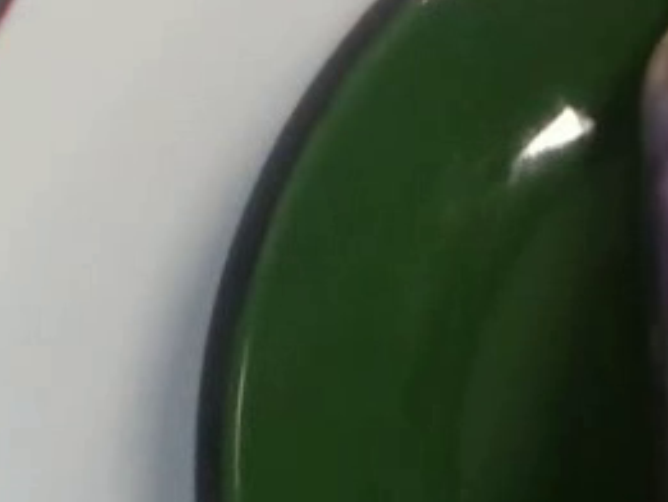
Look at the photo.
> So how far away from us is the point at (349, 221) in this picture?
About 24.3cm from the camera.
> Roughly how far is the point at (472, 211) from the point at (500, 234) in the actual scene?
Best guess: 0.6cm.
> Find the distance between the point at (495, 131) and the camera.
The camera is 25.6cm from the point at (495, 131).
